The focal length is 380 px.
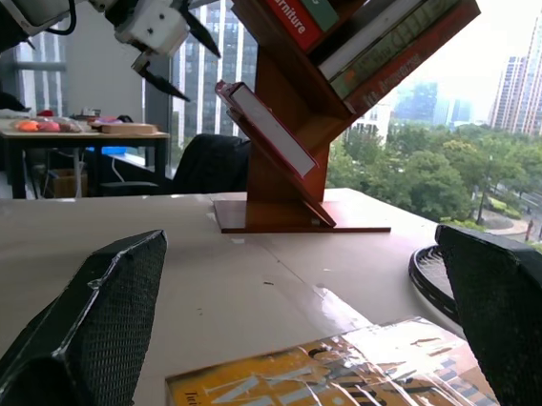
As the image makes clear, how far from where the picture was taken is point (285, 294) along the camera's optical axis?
1.301 feet

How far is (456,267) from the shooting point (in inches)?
3.63

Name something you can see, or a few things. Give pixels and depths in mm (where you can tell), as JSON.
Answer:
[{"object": "book", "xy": [267, 131], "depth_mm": 520}, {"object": "shelf", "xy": [281, 193]}]

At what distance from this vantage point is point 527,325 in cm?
6.8

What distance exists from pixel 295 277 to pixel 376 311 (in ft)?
0.329

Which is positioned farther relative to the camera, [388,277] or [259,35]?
[259,35]

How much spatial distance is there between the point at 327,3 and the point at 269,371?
0.446 meters

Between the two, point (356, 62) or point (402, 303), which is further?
point (356, 62)

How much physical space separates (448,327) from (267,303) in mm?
166

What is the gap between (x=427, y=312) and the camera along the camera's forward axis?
1.210 ft

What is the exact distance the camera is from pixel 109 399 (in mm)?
67

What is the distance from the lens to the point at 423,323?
0.311 metres

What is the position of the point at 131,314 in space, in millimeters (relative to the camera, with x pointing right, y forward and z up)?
(-29, 78, -23)

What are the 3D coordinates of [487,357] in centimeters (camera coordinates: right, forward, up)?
(4.5, 8.0, -3.3)

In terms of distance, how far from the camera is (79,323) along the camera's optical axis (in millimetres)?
61

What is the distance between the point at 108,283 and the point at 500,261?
0.076 metres

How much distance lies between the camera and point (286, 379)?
0.235 meters

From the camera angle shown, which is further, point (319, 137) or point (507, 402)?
point (319, 137)
